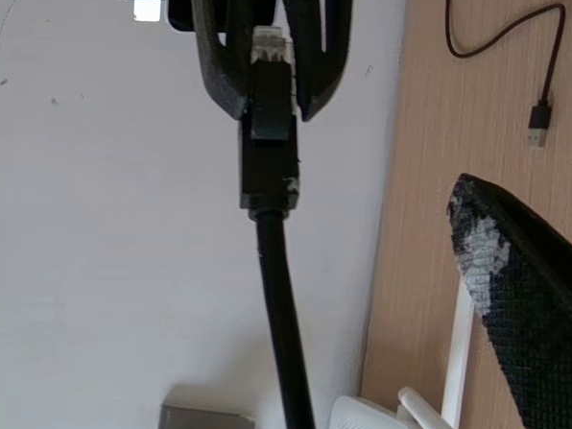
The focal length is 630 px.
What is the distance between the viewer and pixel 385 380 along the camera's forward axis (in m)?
0.560

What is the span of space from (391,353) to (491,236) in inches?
18.42

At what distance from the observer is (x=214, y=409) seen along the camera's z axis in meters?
0.544

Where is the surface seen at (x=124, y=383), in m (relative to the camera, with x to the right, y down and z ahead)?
(-0.139, 0.145, 0.518)

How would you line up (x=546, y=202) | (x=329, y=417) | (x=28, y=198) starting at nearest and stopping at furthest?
(x=546, y=202)
(x=28, y=198)
(x=329, y=417)

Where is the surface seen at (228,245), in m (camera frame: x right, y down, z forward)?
(-0.053, 0.027, 0.561)

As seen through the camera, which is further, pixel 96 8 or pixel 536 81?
pixel 96 8

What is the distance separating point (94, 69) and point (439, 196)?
1.023 ft

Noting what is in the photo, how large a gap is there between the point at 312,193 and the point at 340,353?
0.150 meters

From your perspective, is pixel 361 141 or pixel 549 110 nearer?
pixel 549 110

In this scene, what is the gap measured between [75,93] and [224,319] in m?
0.238

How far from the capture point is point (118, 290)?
1.712 ft

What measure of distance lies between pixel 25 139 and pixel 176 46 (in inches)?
6.31

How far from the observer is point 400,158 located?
60.7 centimetres

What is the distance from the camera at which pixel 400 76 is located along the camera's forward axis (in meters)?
0.635

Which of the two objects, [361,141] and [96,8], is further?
[361,141]

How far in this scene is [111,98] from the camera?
1.745 ft

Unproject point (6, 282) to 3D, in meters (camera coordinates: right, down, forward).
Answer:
(-0.234, 0.057, 0.489)

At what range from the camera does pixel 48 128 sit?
510 mm

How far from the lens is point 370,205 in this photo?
2.027 ft

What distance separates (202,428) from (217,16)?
457mm

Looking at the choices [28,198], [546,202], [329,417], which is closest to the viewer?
[546,202]

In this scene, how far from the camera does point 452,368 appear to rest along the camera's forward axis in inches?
18.18
